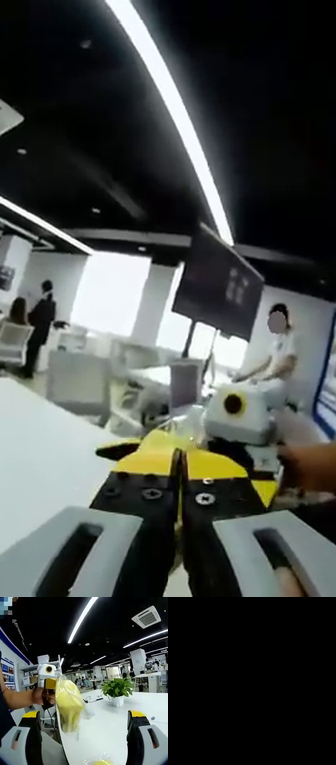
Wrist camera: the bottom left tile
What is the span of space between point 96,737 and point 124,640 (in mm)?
4067

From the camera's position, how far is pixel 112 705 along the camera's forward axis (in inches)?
31.43

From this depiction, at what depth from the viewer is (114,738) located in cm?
31.0

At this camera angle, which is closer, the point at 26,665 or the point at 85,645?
the point at 26,665

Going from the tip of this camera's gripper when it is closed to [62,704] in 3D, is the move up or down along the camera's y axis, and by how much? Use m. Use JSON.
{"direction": "up", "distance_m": 0.023}

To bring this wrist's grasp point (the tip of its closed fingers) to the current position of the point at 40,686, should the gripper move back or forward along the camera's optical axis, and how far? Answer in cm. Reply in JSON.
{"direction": "forward", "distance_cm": 5.1}

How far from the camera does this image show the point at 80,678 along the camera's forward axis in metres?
6.085

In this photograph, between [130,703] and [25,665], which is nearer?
[130,703]

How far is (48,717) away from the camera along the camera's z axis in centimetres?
110.9

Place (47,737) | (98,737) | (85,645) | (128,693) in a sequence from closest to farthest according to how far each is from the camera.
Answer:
(47,737)
(98,737)
(128,693)
(85,645)

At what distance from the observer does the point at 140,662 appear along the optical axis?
12.541 ft

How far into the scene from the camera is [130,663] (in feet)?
15.452

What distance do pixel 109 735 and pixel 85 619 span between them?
248.5 centimetres

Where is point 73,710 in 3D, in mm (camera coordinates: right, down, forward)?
(-14, 38, 88)

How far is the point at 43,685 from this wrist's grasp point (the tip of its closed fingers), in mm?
136

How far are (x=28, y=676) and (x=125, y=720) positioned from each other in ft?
8.225

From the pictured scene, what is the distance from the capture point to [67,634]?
2.210 meters

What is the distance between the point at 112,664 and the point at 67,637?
14.183 feet

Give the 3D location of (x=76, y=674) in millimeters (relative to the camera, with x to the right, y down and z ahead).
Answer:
(-591, -506, 6058)

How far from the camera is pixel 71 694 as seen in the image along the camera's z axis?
10.0 centimetres

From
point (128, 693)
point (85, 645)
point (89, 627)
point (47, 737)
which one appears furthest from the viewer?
point (85, 645)

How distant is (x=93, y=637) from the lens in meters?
2.677

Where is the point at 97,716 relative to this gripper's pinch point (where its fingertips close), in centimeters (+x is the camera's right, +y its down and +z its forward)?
(11.4, 28.5, 51.5)

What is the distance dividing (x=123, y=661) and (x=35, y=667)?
5848 mm

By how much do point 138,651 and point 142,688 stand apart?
2771mm

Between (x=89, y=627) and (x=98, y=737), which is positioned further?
(x=89, y=627)

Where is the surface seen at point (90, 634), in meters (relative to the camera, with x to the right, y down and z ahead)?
(0.250, -1.815, 2.424)
